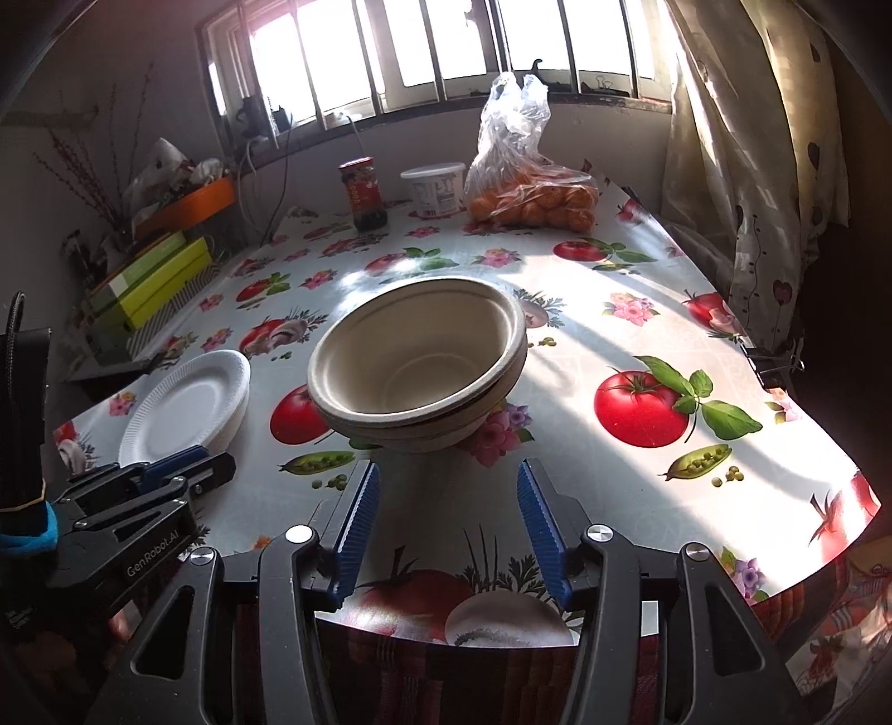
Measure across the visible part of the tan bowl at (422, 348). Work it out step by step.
Actual size: about 12.6 cm
Opposite edges: (309, 392), (522, 313)
Apparent size = sqrt((522 - 309)^2 + (392 - 313)^2) = 227 px
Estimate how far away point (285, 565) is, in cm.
6.4
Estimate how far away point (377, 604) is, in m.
0.14
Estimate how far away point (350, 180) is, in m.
0.52
